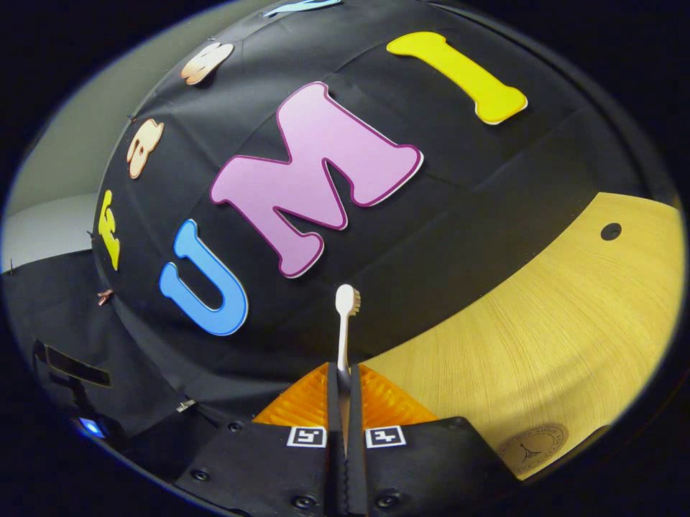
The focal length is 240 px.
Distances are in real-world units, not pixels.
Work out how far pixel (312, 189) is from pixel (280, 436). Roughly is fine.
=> 420 mm
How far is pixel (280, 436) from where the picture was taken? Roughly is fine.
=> 56 mm
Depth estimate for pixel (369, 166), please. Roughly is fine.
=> 382 mm
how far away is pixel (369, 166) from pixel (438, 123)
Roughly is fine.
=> 164 mm
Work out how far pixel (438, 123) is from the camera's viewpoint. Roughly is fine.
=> 323 mm
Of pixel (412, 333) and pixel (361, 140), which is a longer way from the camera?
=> pixel (412, 333)
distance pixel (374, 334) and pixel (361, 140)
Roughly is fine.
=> 469 mm
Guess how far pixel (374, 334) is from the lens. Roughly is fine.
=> 513 mm
